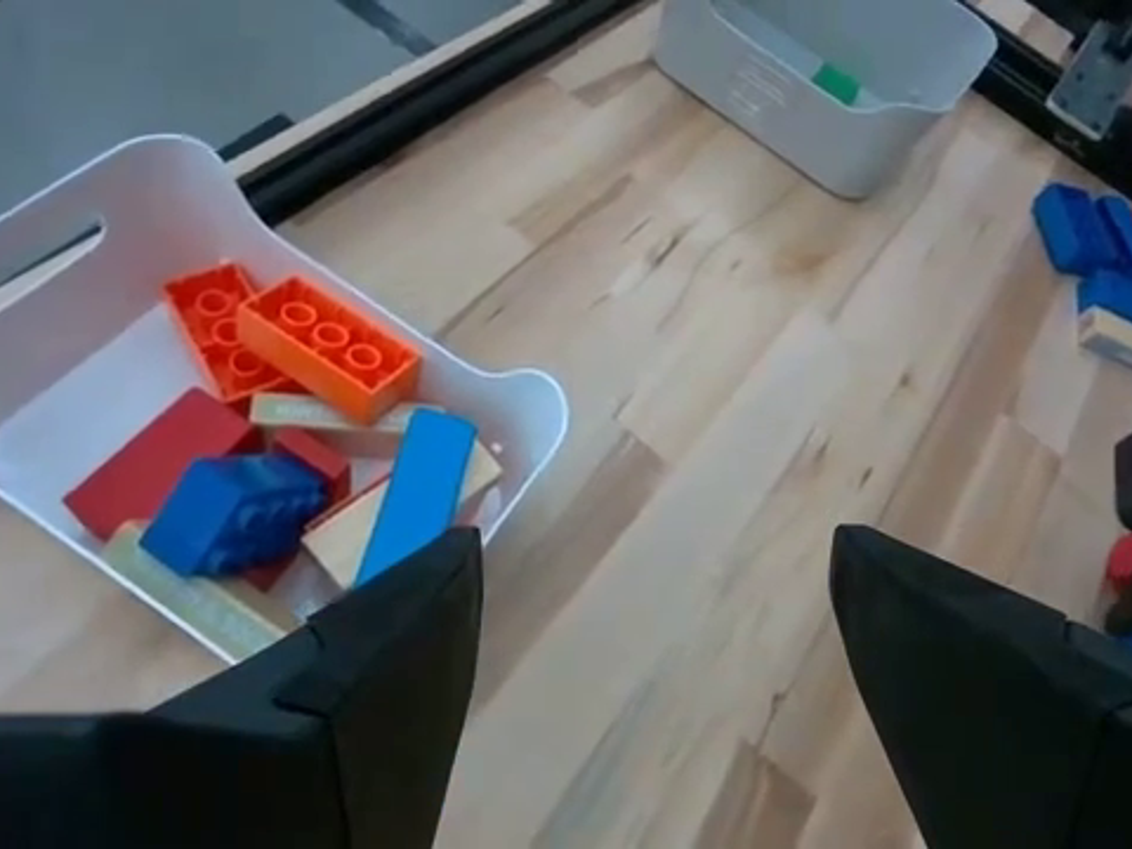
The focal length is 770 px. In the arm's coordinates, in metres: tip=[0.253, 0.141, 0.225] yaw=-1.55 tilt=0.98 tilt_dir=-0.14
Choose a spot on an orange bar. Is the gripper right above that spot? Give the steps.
Orange bar: pixel (312, 338)
Spot straight below the gripper: (478, 811)
Gap right in the image ≈ -0.086 m
Gap up in the image ≈ 0.155 m
Image right, in the arm's axes = (cos(yaw), sin(yaw)) = (cos(-1.55), sin(-1.55)) = (0.021, -1.000)
Image up, in the arm's axes = (-sin(yaw), cos(yaw)) = (1.000, 0.021)
Move = gap right · image right + gap up · image up = -0.086 · (0.021, -1.000) + 0.155 · (1.000, 0.021) = (0.153, 0.089) m
Target = tip + move = (0.253, 0.141) + (0.153, 0.089) = (0.406, 0.230) m
Distance to move = √(0.153² + 0.089²) = 0.177 m
Lined up (within 0.02 m)? 0.177 ≥ 0.02, so no
